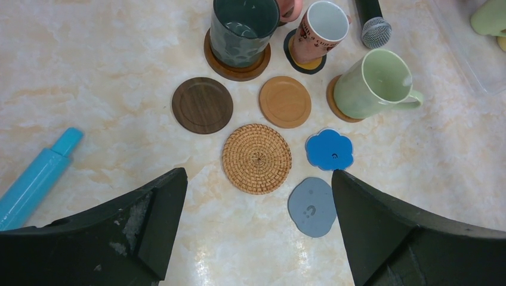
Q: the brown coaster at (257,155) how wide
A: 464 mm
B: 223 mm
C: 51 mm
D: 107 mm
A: D
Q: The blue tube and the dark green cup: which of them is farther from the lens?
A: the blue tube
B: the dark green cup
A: B
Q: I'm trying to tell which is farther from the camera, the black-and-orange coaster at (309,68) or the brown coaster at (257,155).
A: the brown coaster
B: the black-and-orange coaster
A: B
